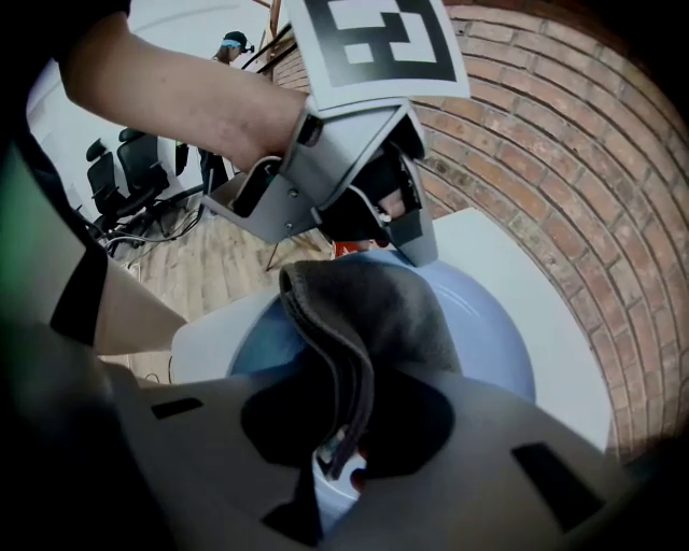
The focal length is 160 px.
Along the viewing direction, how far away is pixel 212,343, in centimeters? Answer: 11.2 cm
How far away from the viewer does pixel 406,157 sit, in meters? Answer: 0.065 m
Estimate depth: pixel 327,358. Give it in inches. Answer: 3.4 in
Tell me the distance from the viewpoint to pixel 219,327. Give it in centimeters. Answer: 12.1 cm
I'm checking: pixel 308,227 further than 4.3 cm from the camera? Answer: yes
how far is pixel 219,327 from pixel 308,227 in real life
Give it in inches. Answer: 4.8 in
